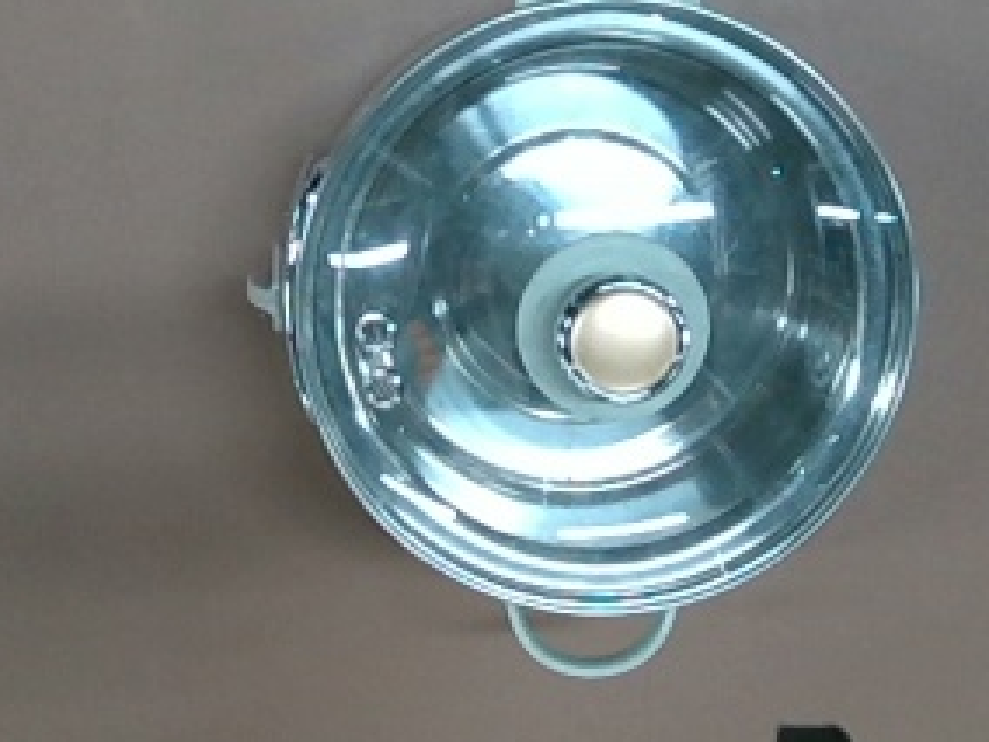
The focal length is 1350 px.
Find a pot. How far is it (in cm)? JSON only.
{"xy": [604, 339], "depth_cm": 46.6}
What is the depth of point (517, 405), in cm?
60.6
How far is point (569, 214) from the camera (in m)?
0.62
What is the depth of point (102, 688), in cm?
67.1
